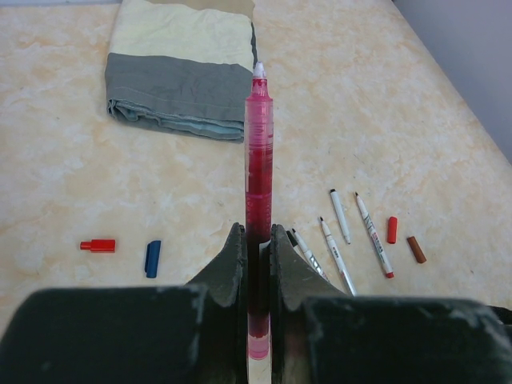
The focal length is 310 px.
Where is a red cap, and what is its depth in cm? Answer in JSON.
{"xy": [98, 246], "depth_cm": 33.5}
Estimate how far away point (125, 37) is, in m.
0.44
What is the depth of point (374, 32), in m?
0.69
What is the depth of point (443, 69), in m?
0.75
